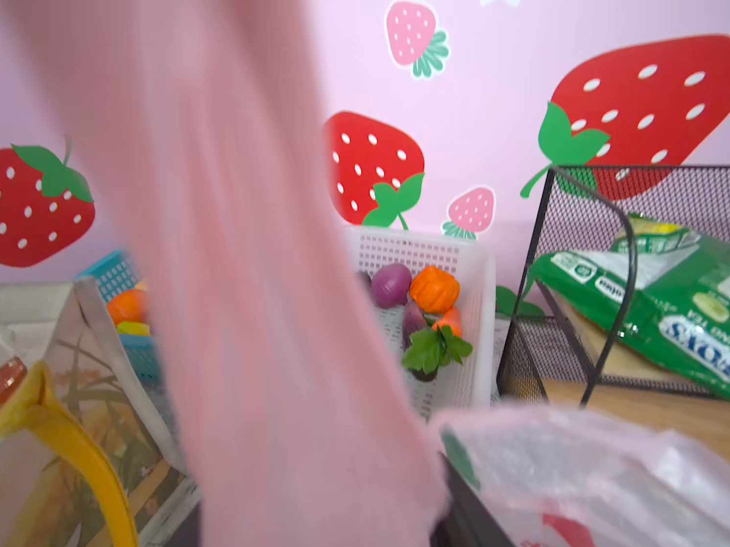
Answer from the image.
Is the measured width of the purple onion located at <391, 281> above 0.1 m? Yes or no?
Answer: No
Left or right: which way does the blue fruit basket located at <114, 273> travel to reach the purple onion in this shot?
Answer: Right
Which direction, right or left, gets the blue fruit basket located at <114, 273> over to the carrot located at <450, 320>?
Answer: Right
